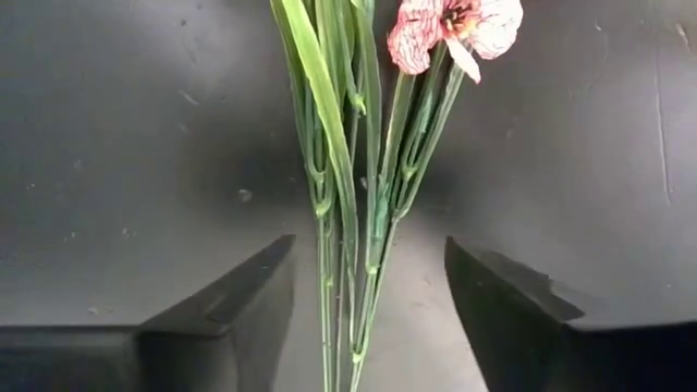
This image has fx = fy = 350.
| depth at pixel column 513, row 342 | 7.2 cm |
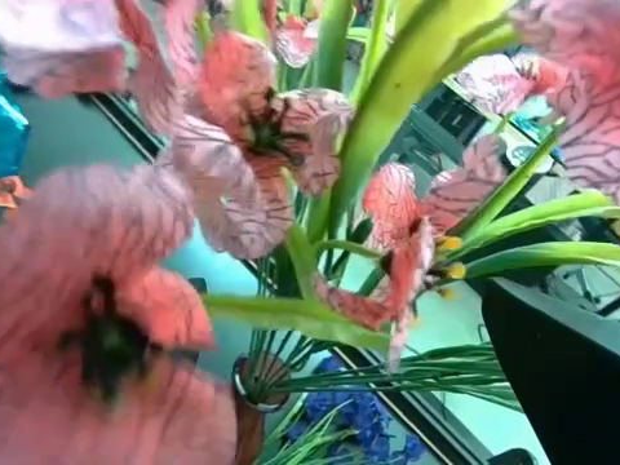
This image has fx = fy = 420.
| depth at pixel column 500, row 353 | 9.8 cm |
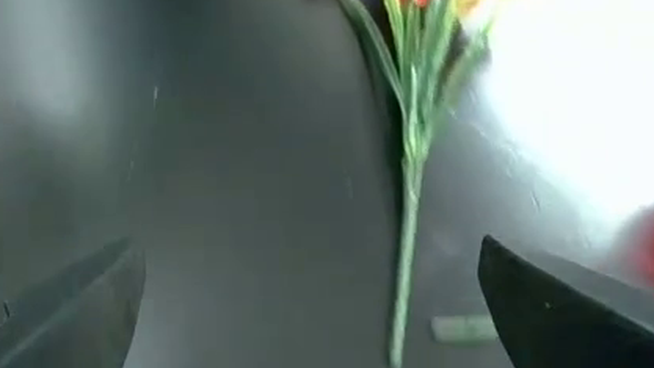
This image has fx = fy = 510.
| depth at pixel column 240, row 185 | 26.8 cm |
